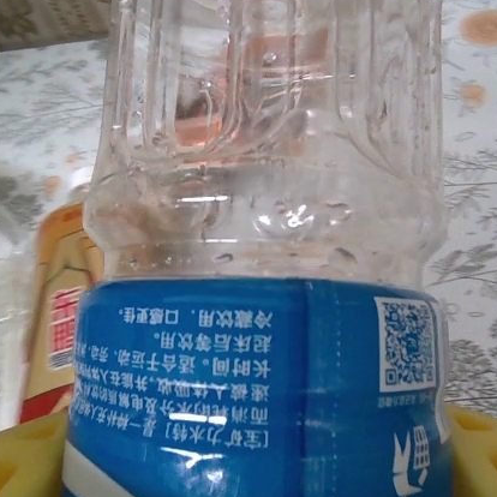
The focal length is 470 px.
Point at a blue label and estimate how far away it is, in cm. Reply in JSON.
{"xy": [244, 408], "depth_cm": 5.8}
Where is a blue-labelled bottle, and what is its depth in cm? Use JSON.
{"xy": [262, 347], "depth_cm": 5.9}
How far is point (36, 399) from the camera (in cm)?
18.5
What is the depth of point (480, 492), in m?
0.066
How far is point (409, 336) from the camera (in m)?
0.066
